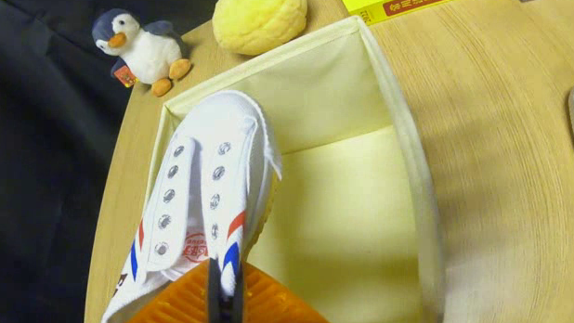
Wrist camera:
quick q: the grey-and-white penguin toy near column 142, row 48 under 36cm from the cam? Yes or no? no
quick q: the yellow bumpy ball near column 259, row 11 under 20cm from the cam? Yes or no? no
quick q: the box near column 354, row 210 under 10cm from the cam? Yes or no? no
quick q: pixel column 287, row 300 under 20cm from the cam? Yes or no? yes
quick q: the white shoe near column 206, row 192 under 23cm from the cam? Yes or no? yes
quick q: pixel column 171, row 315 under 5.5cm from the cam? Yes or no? no
